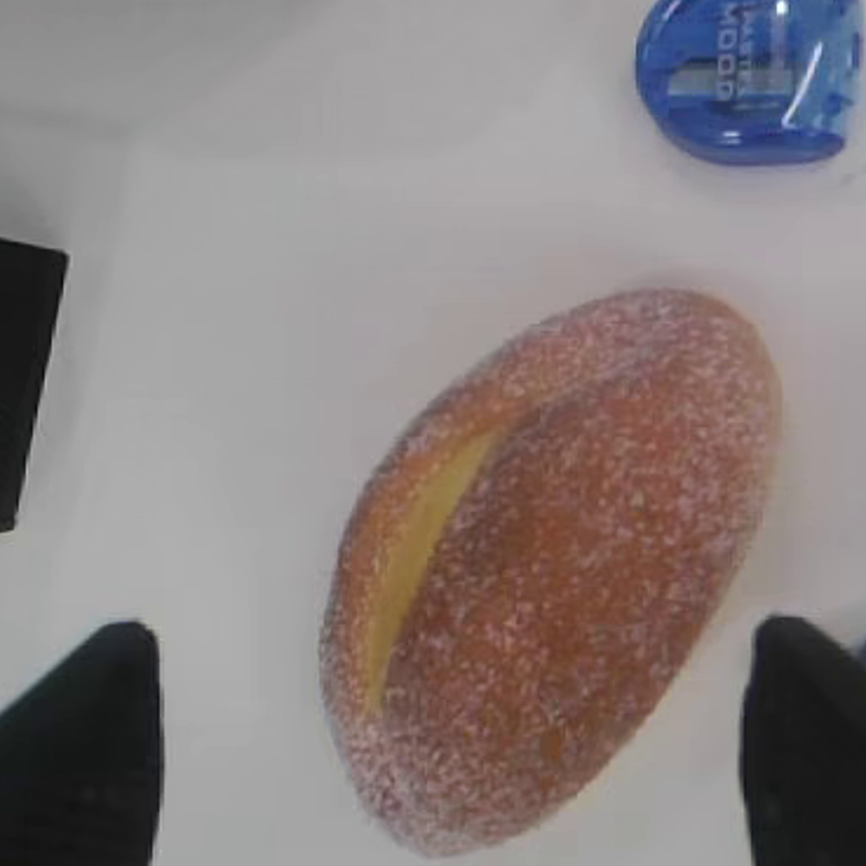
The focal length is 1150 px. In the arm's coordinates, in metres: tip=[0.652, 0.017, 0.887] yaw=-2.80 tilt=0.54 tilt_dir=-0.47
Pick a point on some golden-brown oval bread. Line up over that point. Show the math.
Golden-brown oval bread: pixel (550, 536)
Where the gripper would land: (599, 611)
Gap right in the picture ≈ -0.008 m
Gap up in the picture ≈ 0.011 m
Picture right, in the arm's axes = (cos(yaw), sin(yaw)) = (cos(-2.80), sin(-2.80)) = (-0.942, -0.335)
Picture up, in the arm's axes = (-sin(yaw), cos(yaw)) = (0.335, -0.942)
Move = gap right * picture right + gap up * picture up = -0.008 * (-0.942, -0.335) + 0.011 * (0.335, -0.942) = (0.011, -0.008) m
Target = tip + move = (0.652, 0.017) + (0.011, -0.008) = (0.663, 0.009) m
Length of the move = sqrt(0.011^2 + (-0.008)^2) = 0.014 m
Lined up already (within 0.02 m)? 0.014 < 0.02, so yes
